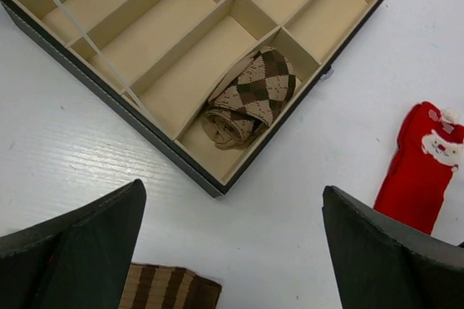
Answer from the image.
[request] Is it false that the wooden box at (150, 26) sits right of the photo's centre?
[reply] yes
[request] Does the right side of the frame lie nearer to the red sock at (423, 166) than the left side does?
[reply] yes
